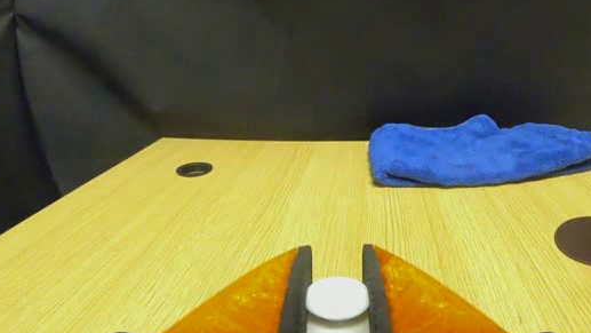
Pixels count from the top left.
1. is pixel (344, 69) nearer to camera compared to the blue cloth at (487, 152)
No.
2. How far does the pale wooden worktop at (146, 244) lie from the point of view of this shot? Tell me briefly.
I'd estimate 14.0 in.
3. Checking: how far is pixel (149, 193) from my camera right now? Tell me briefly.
The depth is 18.6 in.
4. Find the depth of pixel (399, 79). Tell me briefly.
Its depth is about 21.4 in.
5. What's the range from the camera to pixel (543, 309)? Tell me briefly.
It's roughly 8.1 in from the lens.
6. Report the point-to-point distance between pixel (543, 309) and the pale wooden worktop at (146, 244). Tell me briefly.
They're about 14.3 in apart.
